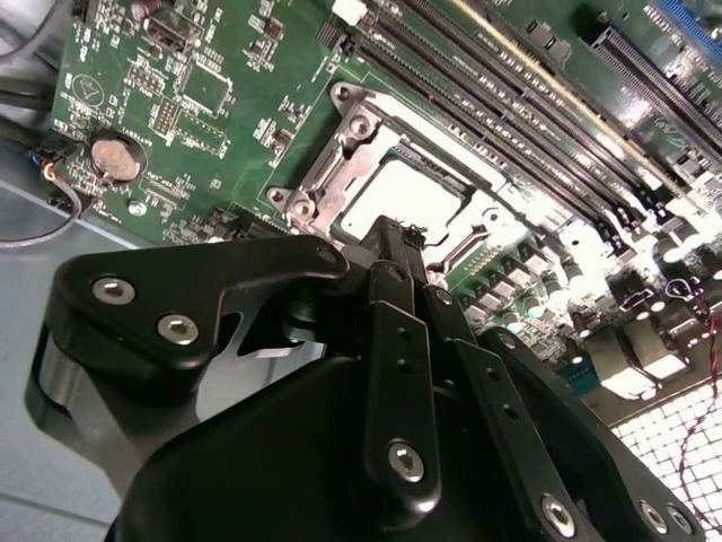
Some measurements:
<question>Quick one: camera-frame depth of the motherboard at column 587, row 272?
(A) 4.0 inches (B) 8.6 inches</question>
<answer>B</answer>
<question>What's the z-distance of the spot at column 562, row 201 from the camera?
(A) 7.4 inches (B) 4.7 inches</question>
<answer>A</answer>
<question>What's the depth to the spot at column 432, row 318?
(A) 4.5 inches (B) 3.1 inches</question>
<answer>A</answer>
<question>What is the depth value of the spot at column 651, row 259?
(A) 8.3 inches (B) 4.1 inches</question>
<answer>A</answer>
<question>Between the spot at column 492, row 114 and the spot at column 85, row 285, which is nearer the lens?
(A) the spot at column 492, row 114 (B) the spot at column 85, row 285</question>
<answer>B</answer>
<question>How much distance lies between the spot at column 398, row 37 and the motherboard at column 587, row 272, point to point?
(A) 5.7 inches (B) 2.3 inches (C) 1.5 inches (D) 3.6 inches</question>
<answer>A</answer>
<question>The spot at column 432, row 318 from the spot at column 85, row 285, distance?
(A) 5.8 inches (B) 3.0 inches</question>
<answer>B</answer>
